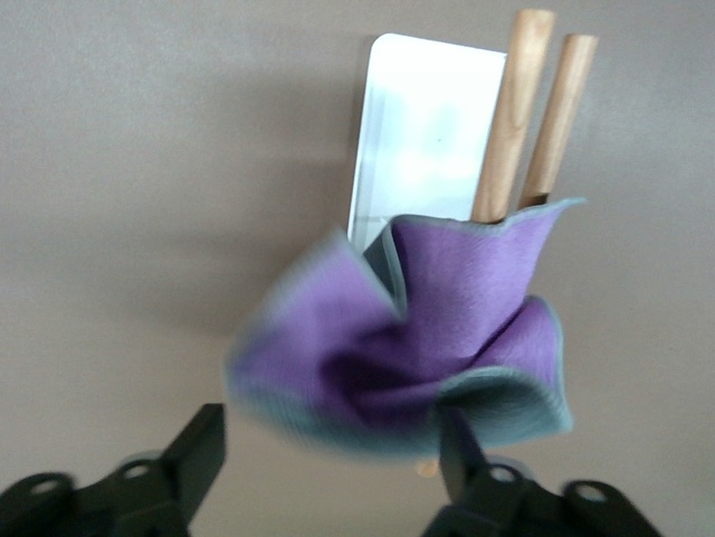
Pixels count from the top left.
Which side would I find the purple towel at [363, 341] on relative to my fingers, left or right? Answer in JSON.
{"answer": "right"}
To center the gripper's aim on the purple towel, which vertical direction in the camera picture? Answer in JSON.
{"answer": "up"}
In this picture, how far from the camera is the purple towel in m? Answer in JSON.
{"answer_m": 0.202}
